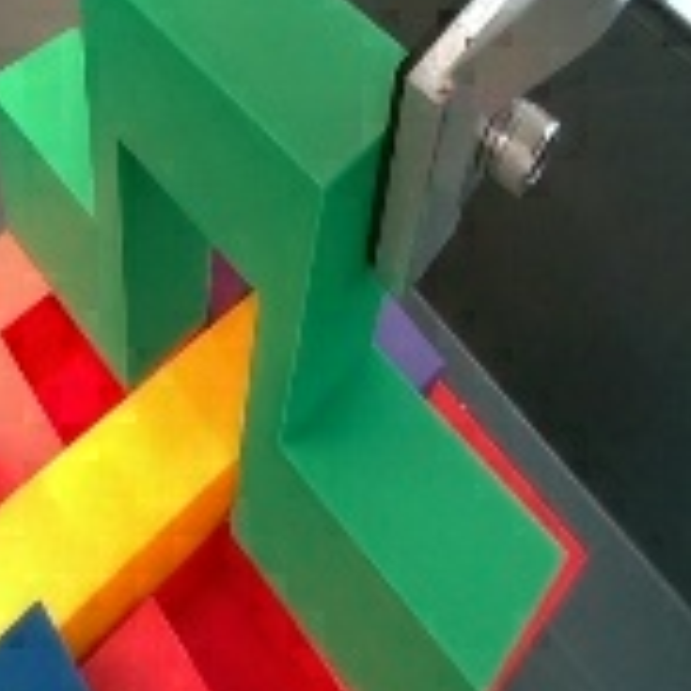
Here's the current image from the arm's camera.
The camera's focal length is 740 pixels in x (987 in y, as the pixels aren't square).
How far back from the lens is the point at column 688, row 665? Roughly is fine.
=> Roughly 35cm from the viewpoint.
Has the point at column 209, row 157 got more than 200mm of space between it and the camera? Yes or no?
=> No
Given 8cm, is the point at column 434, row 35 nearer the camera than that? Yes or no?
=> No
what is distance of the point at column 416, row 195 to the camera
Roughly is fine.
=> That's 12cm.
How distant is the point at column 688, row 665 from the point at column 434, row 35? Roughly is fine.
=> About 30cm.
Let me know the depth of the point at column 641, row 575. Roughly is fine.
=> 36cm from the camera.
